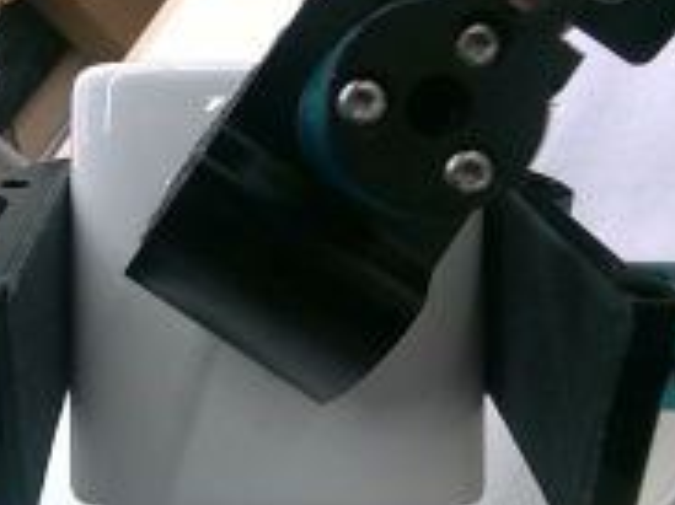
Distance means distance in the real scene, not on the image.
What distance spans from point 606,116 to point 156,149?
194 millimetres

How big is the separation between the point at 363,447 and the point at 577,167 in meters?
0.172

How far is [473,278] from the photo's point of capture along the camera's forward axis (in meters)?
0.092

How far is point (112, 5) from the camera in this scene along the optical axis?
2499 millimetres

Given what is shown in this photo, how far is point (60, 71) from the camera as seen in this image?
2.682 meters

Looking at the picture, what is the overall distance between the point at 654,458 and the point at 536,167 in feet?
0.405

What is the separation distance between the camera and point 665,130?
0.765 feet

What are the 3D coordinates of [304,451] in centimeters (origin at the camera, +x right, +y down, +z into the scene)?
(-0.4, 2.2, 8.9)

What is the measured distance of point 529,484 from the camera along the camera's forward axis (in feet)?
0.520

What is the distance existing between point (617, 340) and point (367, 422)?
0.097ft

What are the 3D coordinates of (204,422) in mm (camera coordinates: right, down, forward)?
(-15, 18, 87)

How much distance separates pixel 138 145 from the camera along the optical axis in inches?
3.29

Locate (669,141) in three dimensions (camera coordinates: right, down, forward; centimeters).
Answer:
(8.7, -3.0, 23.0)

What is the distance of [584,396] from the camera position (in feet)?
0.253

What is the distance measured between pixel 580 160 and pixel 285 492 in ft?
0.590

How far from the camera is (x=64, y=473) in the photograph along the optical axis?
29.1 cm

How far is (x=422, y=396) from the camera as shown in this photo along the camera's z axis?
0.299 feet
